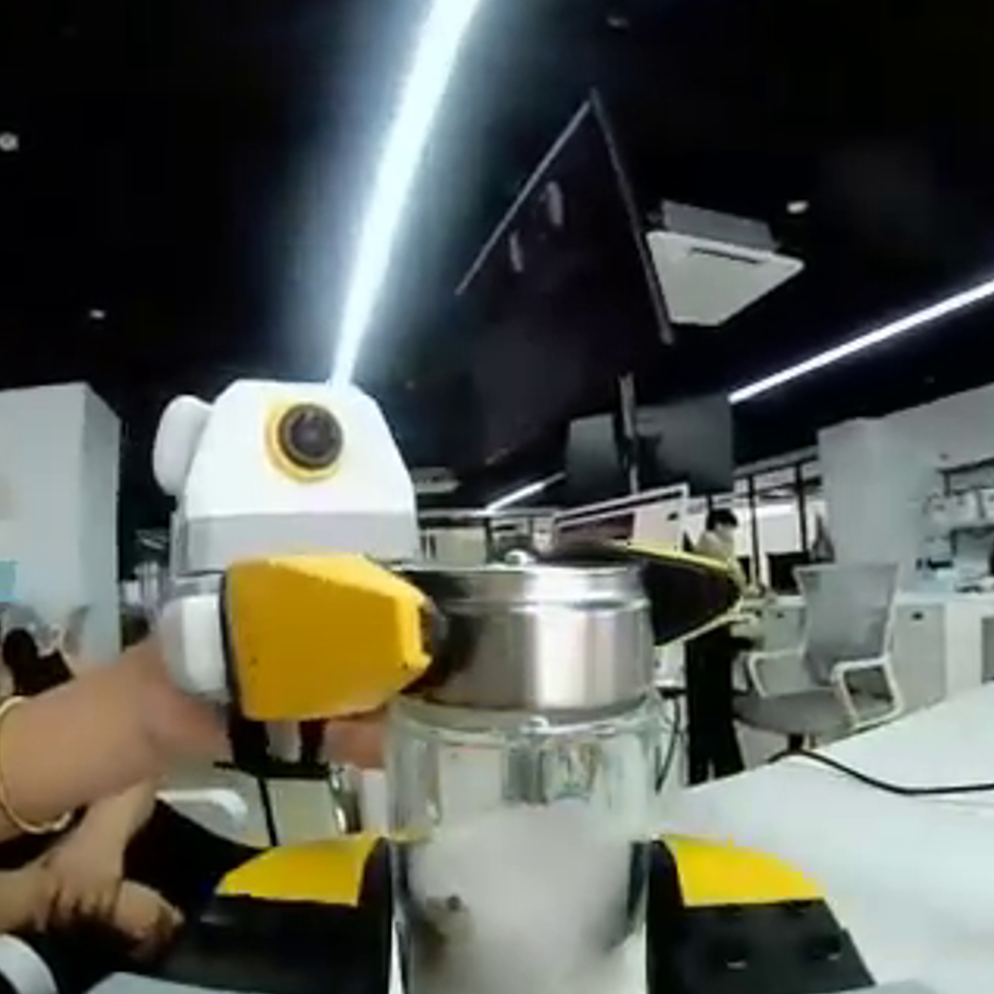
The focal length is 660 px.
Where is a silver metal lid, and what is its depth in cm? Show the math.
Position in the image: (544, 638)
Edges: (529, 565), (529, 710)
Span in pixels = 710 − 565 = 145 px
Real span ≈ 2.0 cm
Distance = focal length × real span / span in pixels = 660 × 2.0 / 145 = 9.1 cm
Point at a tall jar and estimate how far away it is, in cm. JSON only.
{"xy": [522, 750], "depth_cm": 8.8}
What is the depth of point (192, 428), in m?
0.195
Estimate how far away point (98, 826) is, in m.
0.549
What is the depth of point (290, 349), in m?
4.331
